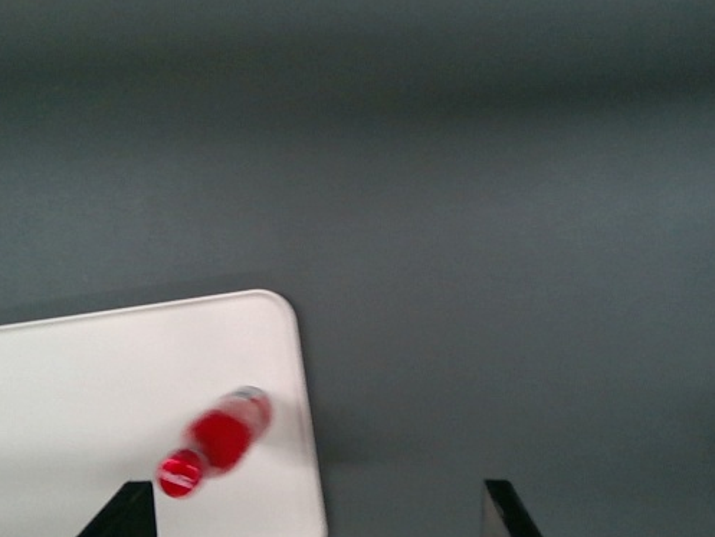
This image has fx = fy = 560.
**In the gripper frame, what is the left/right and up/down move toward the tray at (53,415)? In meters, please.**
0.264 m left, 0.098 m down

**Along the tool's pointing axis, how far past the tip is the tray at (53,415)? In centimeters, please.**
34.4 cm

